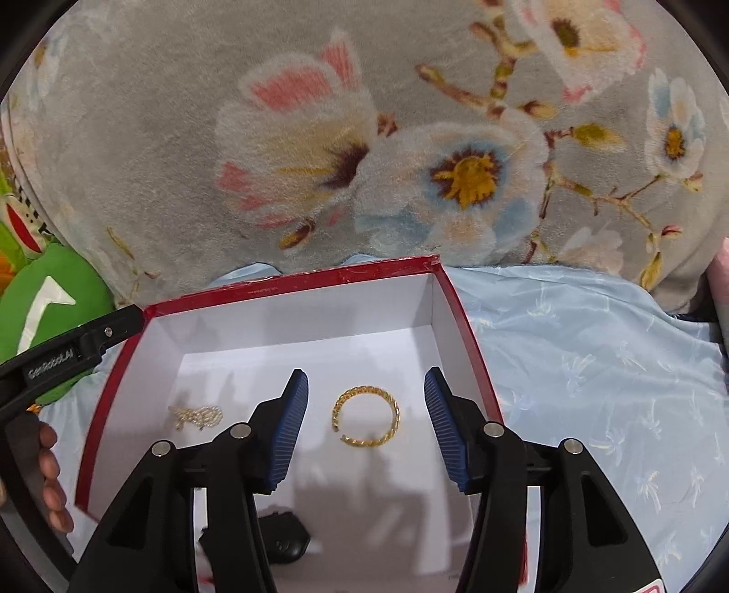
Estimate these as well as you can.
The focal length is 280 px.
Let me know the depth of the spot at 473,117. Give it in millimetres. 195 millimetres
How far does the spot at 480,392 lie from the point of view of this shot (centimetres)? 16 centimetres
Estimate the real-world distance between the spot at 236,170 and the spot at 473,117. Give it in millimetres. 232 millimetres
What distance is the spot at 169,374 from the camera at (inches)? 11 inches
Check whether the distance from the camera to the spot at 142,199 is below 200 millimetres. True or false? false
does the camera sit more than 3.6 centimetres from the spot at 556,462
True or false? true
